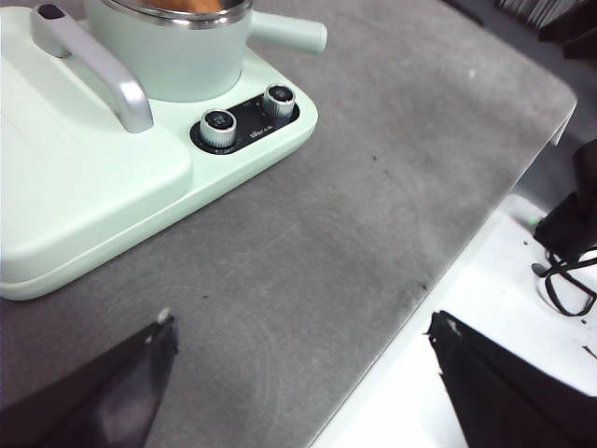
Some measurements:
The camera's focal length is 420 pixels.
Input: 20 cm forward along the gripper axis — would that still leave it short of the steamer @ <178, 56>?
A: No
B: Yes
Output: B: Yes
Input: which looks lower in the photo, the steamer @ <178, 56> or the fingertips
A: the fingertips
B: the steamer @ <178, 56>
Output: A: the fingertips
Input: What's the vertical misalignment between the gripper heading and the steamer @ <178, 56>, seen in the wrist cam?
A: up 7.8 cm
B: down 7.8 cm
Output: A: up 7.8 cm
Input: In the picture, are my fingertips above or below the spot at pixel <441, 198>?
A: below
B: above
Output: A: below
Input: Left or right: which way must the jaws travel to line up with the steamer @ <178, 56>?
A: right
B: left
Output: B: left
